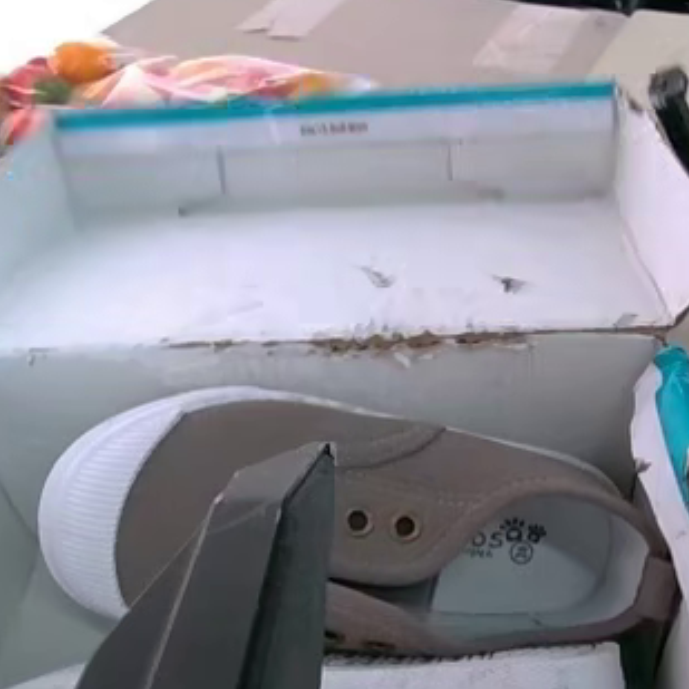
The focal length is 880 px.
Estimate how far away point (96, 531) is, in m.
0.236
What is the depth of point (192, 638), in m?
0.065
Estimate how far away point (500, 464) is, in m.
0.243
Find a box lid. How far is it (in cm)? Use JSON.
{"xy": [469, 212], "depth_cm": 32.5}
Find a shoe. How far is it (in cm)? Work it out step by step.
Location: (473, 542)
Edges: (343, 647), (376, 415)
Span in the image = √((376 − 343)² + (647 − 415)²) = 234 px
Physical span ≈ 6.6 cm
Distance from the camera = focal length × physical span ÷ span in the image = 880 × 6.6 ÷ 234 = 24.8 cm
